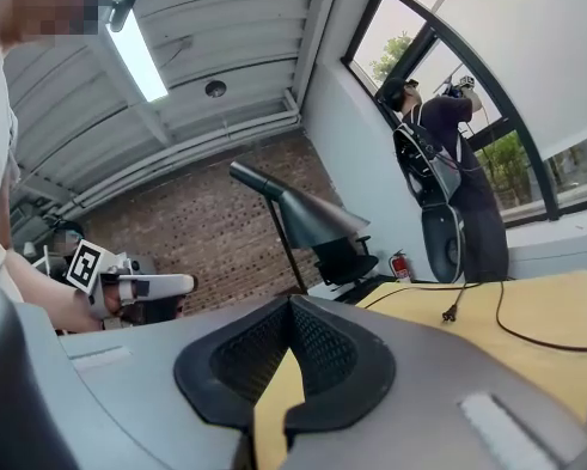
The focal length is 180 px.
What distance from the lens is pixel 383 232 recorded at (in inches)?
76.45

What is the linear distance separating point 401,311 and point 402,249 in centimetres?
156.1

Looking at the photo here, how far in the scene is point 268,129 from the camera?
2200 millimetres

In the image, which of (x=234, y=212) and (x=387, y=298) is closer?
(x=387, y=298)

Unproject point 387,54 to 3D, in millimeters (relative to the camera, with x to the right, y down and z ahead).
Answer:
(884, -1604, 1053)

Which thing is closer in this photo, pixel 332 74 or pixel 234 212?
pixel 332 74

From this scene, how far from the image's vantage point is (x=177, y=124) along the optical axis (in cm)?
185.2

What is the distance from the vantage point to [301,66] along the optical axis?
1.589 metres

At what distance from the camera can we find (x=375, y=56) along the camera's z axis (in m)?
1.164

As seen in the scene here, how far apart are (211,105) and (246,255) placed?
1.994m

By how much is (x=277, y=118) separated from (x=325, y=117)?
2.064 ft

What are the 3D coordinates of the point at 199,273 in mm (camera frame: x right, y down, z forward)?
(-1215, 519, 2197)

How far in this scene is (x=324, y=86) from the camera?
5.397 ft

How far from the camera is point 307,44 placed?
1289 mm

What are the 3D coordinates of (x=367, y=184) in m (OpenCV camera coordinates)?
(0.815, -0.535, 1.844)

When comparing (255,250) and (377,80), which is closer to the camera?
(377,80)

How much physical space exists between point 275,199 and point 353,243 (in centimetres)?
227.7

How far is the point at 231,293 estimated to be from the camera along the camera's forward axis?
2.249m

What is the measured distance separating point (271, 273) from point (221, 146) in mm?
1833

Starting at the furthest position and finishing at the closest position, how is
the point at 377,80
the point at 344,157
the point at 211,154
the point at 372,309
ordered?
the point at 211,154 > the point at 344,157 > the point at 377,80 > the point at 372,309

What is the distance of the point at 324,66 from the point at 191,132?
1961 mm

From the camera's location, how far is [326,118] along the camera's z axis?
6.320ft

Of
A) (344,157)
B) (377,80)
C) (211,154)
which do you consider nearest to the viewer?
(377,80)
